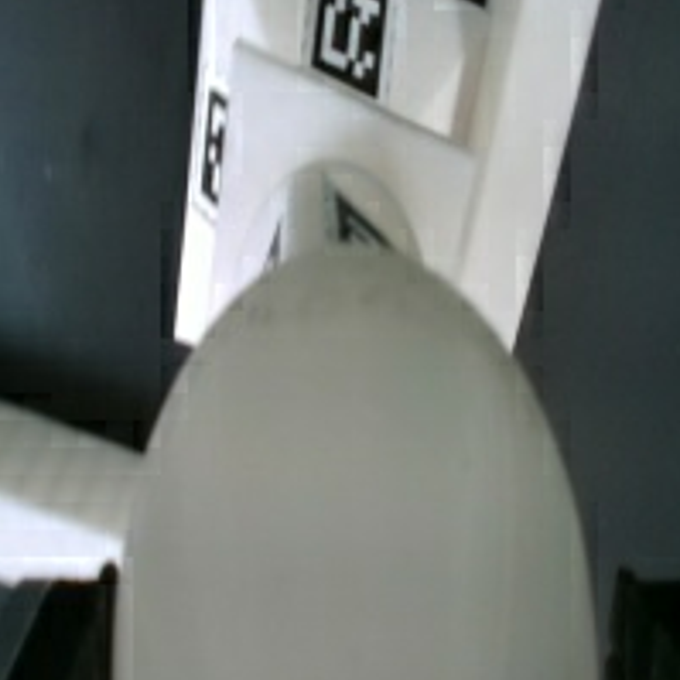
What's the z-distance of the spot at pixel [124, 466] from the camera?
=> about 8 in
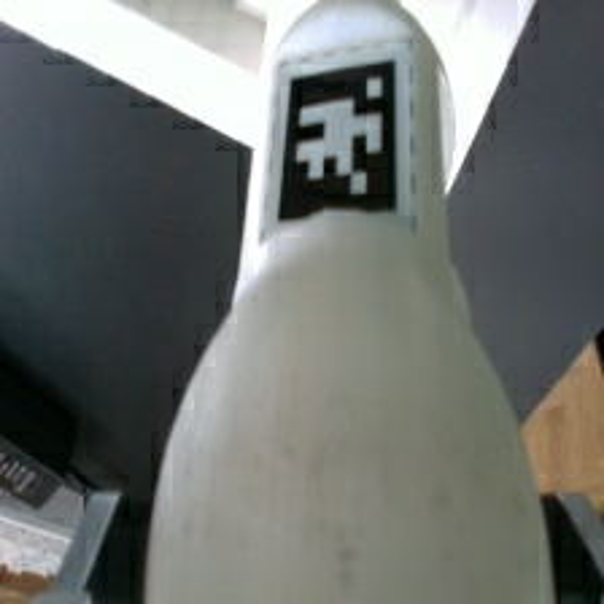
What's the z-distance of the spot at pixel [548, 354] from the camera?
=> about 11 in
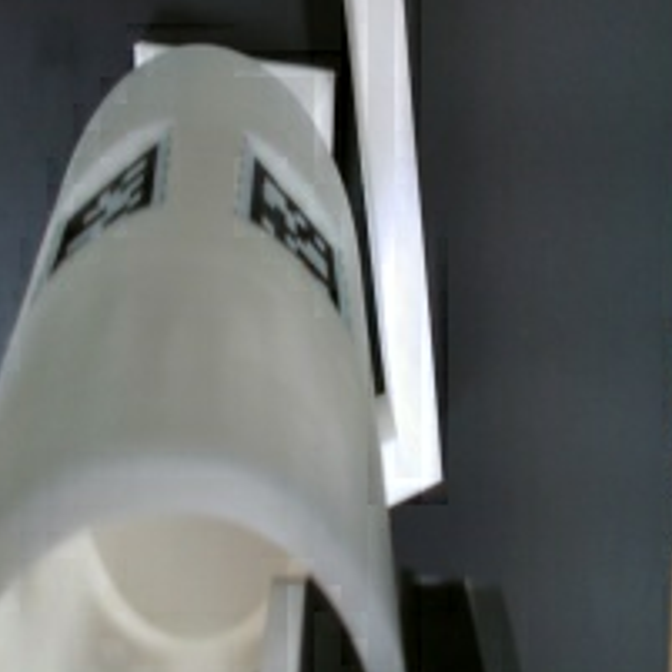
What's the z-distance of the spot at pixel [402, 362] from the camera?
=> about 10 in
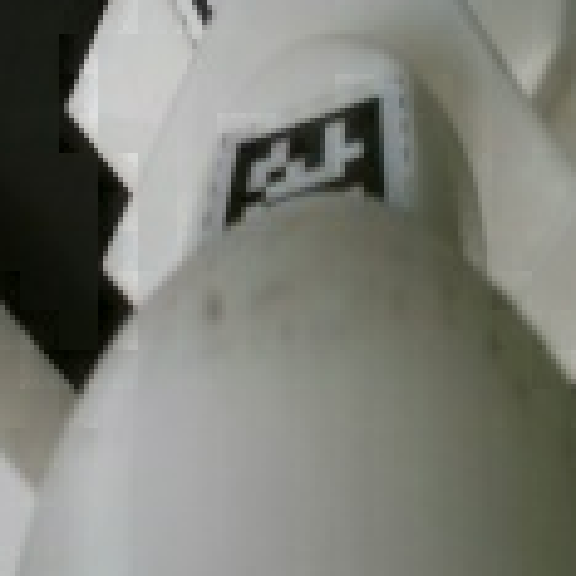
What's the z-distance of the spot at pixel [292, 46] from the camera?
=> about 5 in
